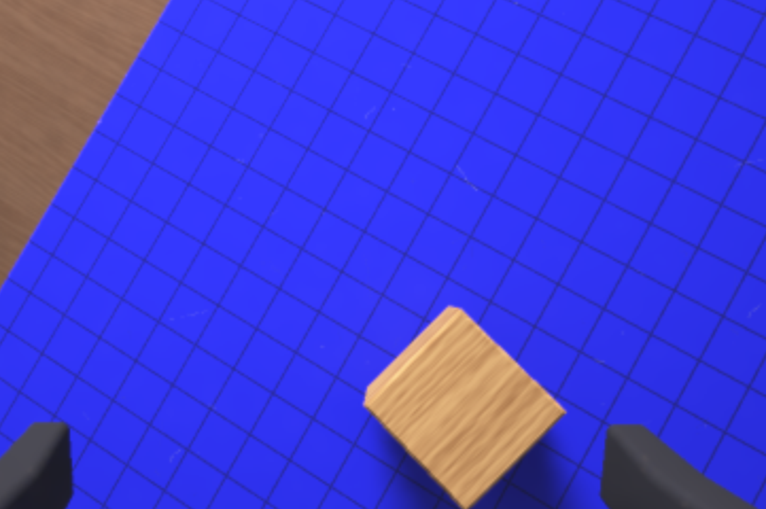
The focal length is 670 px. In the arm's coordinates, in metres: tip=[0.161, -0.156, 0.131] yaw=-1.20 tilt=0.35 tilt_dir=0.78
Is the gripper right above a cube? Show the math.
Cube: pixel (461, 406)
Spot straight below the gripper: (366, 362)
Gap right in the image ≈ 0.038 m
Gap up in the image ≈ -0.010 m
Image right, in the arm's axes = (cos(yaw), sin(yaw)) = (cos(-1.20), sin(-1.20)) = (0.362, -0.932)
Image up, in the arm's axes = (-sin(yaw), cos(yaw)) = (0.932, 0.362)
Move = gap right × image right + gap up × image up = 0.038 × (0.362, -0.932) + (-0.010) × (0.932, 0.362) = (0.004, -0.039) m
Target = tip + move = (0.161, -0.156) + (0.004, -0.039) = (0.165, -0.195) m
Distance to move = √(0.004² + (-0.039)²) = 0.039 m
Lined up (within 0.02 m)? 0.039 ≥ 0.02, so no
